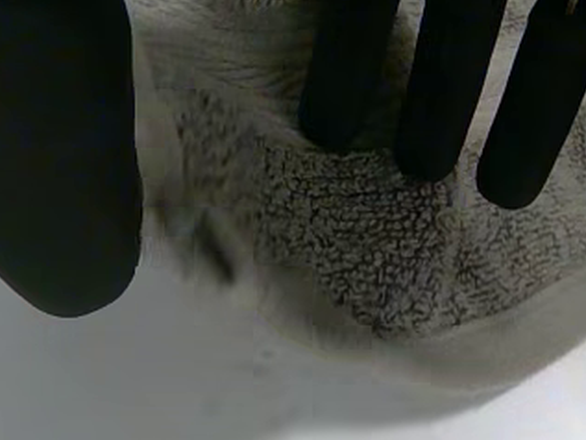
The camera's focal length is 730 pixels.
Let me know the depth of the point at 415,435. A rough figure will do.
150 mm.

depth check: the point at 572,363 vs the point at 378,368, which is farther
The point at 572,363.

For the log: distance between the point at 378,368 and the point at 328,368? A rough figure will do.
12 mm.

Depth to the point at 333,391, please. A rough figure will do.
143 mm.

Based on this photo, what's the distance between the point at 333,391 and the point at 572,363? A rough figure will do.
90 mm.

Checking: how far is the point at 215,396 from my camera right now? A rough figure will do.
128 mm.

